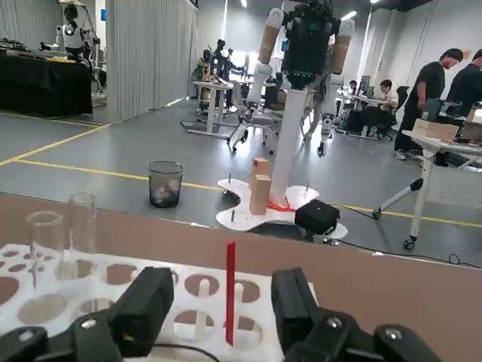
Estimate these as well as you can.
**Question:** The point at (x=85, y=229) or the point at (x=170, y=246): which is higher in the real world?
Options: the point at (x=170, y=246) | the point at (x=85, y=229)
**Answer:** the point at (x=85, y=229)

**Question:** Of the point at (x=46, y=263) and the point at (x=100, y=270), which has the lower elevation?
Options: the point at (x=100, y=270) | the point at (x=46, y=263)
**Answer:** the point at (x=100, y=270)

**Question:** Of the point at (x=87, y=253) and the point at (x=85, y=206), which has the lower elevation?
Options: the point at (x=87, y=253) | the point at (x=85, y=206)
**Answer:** the point at (x=87, y=253)

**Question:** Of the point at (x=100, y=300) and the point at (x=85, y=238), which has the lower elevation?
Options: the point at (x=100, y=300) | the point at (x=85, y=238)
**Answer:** the point at (x=100, y=300)

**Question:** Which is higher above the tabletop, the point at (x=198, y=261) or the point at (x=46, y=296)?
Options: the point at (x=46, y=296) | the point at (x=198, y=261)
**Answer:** the point at (x=46, y=296)

